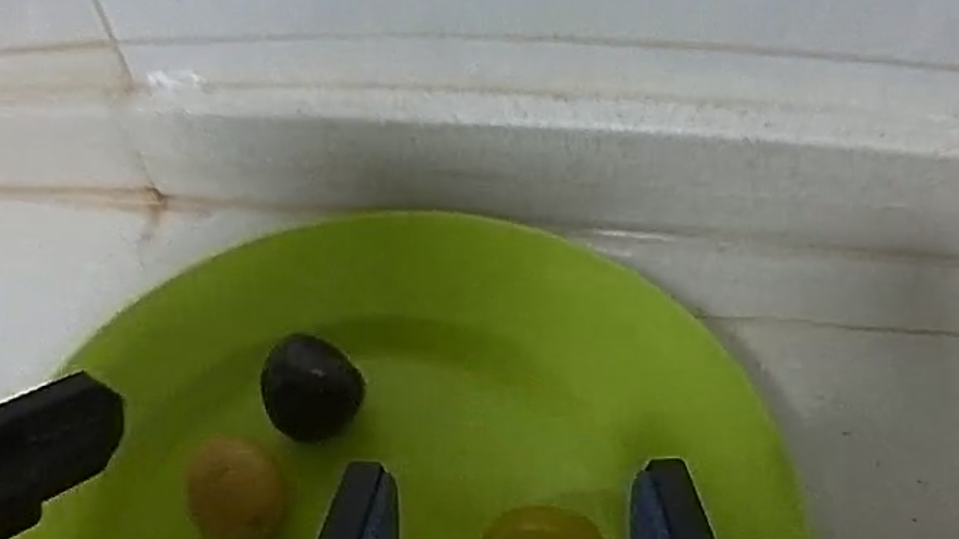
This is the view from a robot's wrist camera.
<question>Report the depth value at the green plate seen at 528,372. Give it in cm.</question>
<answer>23.7 centimeters</answer>
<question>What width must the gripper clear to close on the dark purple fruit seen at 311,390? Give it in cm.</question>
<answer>2.7 centimeters</answer>
